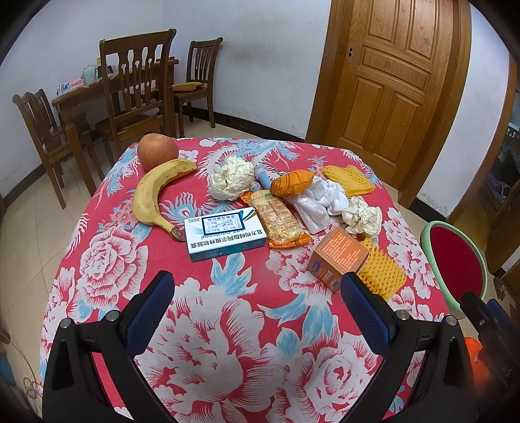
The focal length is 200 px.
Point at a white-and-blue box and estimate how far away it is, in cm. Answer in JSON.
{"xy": [224, 236], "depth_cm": 21.7}
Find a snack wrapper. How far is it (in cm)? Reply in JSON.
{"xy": [279, 218], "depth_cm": 24.5}
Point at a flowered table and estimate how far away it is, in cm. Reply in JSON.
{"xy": [227, 342], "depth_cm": 15.6}
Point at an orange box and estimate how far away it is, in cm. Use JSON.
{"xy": [336, 257], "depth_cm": 18.1}
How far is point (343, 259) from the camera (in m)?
0.180
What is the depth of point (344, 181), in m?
0.330
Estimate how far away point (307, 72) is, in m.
1.129
